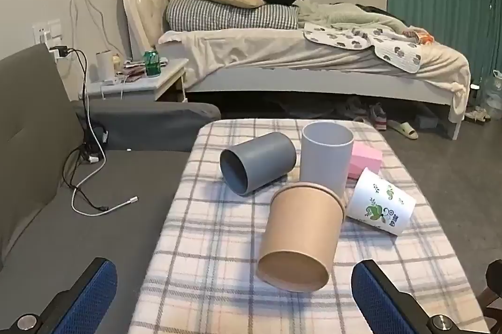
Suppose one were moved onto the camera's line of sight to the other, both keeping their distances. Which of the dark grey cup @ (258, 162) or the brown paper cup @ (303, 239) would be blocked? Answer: the dark grey cup
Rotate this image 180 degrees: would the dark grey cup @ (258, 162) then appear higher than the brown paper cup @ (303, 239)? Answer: no
